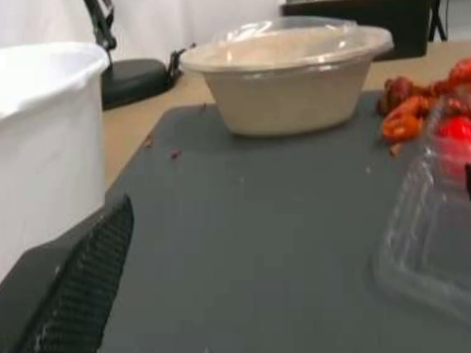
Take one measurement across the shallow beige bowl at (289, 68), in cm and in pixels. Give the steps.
True span ≈ 11.8 cm
Opposite edges: (283, 18), (298, 133)
Apparent span = sqrt((298 - 283)^2 + (133 - 18)^2) = 116 px
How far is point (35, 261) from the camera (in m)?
0.087
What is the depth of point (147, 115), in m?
0.508
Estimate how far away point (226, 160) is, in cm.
35.8
